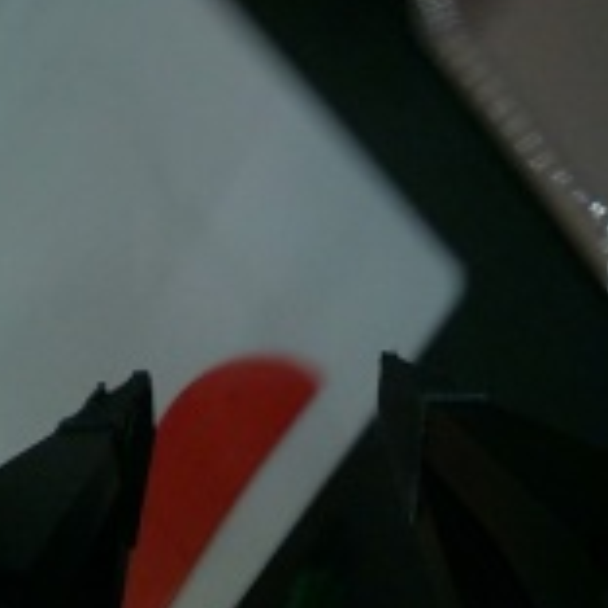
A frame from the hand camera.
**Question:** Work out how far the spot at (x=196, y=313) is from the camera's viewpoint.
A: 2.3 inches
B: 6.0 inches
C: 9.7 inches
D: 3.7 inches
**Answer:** C

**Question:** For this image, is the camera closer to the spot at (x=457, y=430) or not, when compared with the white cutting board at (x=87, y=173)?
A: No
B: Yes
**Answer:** B

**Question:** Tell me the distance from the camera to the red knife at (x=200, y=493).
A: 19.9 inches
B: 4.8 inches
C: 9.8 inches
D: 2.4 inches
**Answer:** C

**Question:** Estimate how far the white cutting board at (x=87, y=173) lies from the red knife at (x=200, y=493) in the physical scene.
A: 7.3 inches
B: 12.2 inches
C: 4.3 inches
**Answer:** C

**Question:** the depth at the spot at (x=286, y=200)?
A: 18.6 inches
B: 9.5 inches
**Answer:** B

